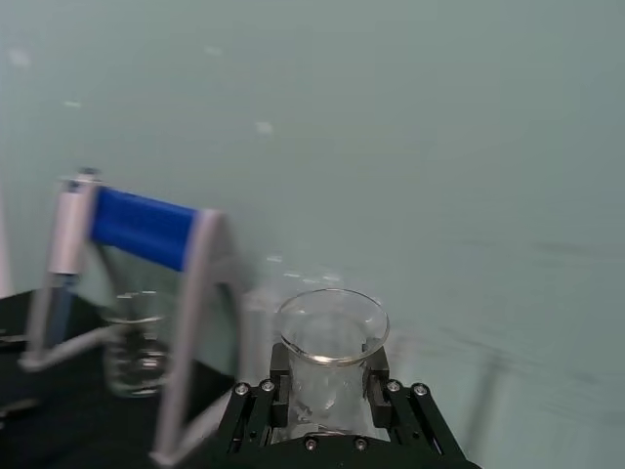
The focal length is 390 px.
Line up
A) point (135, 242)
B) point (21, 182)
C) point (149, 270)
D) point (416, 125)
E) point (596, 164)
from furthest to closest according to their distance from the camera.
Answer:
point (21, 182), point (149, 270), point (135, 242), point (416, 125), point (596, 164)

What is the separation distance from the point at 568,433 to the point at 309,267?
0.947ft

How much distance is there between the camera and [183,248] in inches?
16.25

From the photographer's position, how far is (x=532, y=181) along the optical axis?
30.9 cm

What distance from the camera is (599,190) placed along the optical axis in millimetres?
287

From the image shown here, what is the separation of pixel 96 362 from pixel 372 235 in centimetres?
46.4

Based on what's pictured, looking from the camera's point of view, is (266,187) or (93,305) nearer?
(266,187)

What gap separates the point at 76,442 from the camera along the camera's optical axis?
0.430m

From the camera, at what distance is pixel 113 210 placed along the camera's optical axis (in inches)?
18.77

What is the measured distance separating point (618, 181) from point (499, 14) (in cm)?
15.7

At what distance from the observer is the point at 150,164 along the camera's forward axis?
1.881 feet

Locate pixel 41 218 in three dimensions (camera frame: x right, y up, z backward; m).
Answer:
(-0.572, 0.035, -0.811)

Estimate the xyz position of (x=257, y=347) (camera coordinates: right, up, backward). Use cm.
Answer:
(-5.9, -12.6, -43.0)

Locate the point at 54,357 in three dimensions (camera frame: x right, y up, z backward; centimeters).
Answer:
(-37.5, -18.0, -55.9)

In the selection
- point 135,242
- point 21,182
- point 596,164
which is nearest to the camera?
point 596,164

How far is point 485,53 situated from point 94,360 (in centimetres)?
63.7

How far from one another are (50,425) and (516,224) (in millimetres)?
549

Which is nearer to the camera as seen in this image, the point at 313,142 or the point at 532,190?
the point at 532,190

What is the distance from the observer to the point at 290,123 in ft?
1.392

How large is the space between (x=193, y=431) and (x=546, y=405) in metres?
0.369

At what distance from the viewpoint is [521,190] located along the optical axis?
1.031ft

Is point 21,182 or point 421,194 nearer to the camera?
point 421,194

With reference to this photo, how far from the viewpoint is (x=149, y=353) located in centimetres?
52.0
